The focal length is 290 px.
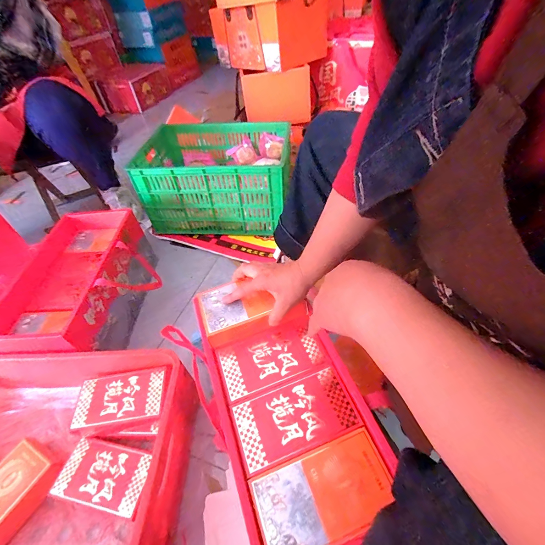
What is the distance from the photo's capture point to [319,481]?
0.36 m

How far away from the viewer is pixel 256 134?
107.7 centimetres

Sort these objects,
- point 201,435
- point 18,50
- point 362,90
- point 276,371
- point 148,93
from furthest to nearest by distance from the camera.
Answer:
point 148,93 > point 362,90 > point 18,50 > point 201,435 > point 276,371

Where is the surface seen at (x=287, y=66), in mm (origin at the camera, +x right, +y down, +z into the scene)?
(55, -758, 1074)

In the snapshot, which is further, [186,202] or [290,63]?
[290,63]

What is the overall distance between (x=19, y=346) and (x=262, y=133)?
94.5 cm

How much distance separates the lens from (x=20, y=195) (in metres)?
1.39

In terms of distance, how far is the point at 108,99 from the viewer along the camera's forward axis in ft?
6.63

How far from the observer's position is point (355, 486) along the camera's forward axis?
13.66 inches

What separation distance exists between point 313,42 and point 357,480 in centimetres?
133.1

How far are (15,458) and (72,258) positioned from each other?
45.7 centimetres

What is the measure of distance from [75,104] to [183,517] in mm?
1026

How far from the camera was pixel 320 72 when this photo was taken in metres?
1.20

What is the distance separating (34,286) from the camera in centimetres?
69.4

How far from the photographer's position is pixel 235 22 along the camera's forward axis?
3.589 feet

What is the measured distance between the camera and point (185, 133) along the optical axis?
3.747 ft

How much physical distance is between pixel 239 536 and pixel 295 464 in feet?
0.66

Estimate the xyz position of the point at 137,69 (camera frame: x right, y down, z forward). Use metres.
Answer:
(-1.044, -1.568, 2.257)

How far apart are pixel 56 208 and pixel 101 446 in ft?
3.84

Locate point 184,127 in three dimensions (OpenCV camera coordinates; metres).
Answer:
(-0.344, -0.566, 1.139)

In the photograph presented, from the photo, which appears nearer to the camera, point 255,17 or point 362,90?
point 255,17

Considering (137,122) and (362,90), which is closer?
(362,90)

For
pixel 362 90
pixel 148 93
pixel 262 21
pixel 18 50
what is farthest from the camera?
pixel 148 93
